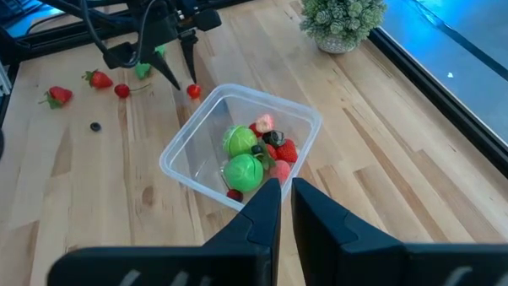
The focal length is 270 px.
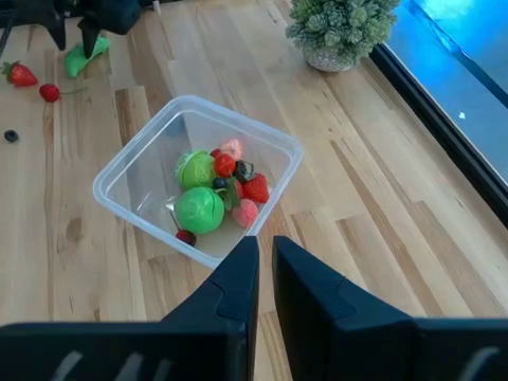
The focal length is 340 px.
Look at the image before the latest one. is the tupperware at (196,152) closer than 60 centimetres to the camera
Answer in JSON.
{"estimate": true}
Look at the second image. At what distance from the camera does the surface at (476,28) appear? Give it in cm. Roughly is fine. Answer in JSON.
{"estimate_cm": 239}
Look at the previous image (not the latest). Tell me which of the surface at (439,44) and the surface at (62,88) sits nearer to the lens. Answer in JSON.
{"estimate": "surface at (62,88)"}
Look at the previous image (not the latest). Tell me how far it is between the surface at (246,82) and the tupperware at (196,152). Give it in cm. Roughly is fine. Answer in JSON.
{"estimate_cm": 18}
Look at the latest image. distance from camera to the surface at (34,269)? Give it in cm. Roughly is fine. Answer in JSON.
{"estimate_cm": 35}
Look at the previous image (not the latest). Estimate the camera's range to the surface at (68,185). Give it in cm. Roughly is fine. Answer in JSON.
{"estimate_cm": 43}
